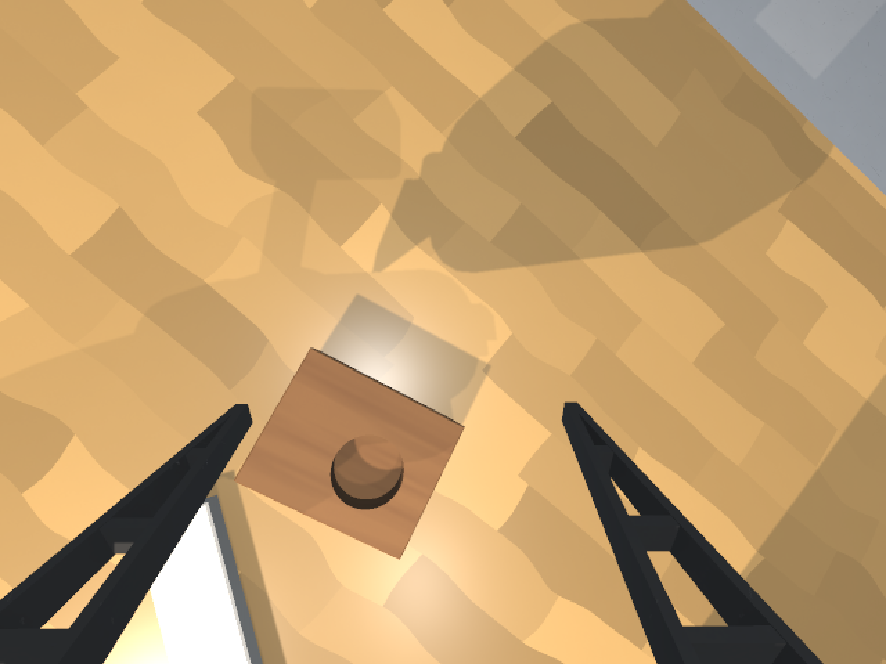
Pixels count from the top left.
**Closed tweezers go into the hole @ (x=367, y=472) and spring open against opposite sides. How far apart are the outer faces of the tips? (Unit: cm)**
2.5

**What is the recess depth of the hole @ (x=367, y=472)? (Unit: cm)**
1.1

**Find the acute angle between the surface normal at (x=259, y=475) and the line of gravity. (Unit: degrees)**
0

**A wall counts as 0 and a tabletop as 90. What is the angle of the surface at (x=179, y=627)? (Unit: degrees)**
90

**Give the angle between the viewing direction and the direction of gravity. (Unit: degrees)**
11

